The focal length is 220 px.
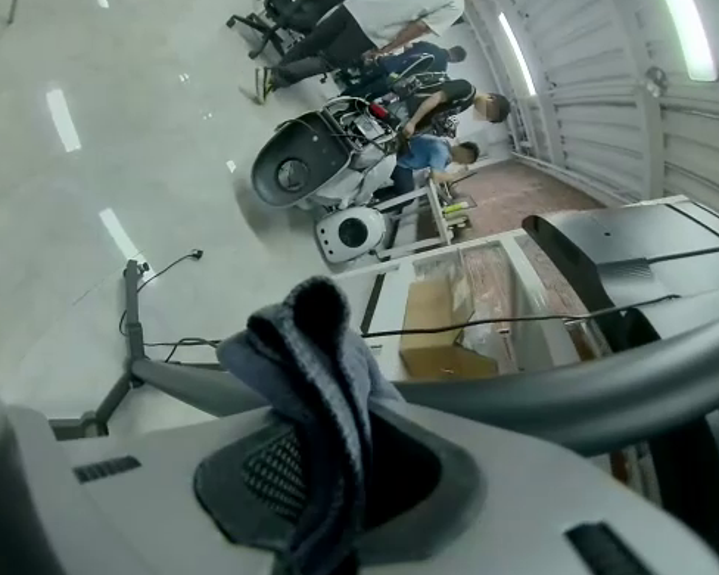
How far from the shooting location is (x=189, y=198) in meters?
0.760

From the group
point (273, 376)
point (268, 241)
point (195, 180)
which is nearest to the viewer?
point (273, 376)

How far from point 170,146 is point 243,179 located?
0.423 metres

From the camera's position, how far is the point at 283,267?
1.157m

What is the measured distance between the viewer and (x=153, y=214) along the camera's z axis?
60.9cm

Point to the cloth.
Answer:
[307, 354]

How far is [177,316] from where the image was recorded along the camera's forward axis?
619 mm

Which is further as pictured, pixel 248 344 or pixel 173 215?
pixel 173 215

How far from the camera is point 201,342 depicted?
669 mm

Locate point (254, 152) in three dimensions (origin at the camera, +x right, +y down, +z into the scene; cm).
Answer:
(-65.1, -85.8, 119.5)

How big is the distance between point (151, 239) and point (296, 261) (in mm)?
768

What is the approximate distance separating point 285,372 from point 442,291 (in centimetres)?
71.0

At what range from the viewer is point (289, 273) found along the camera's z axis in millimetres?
1187

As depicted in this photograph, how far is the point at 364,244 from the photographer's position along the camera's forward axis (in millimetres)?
1379

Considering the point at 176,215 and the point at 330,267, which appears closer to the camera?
the point at 176,215

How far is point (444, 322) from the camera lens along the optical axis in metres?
0.610

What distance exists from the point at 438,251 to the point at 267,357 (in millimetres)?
956

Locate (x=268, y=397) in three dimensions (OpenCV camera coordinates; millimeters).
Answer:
(-34, 42, 76)
